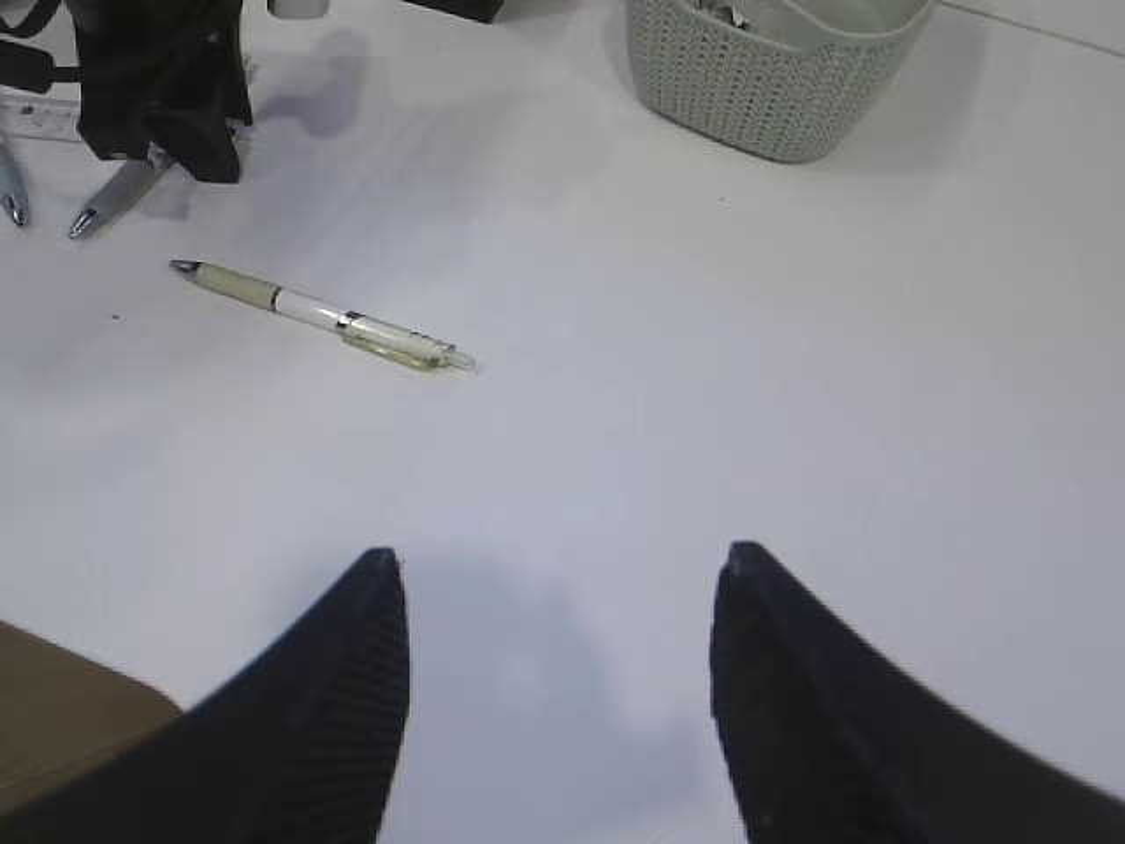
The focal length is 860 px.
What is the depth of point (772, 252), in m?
0.446
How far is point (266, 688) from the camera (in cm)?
8.2
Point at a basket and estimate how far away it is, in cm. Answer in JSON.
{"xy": [776, 78], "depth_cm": 43.0}
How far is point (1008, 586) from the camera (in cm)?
35.5
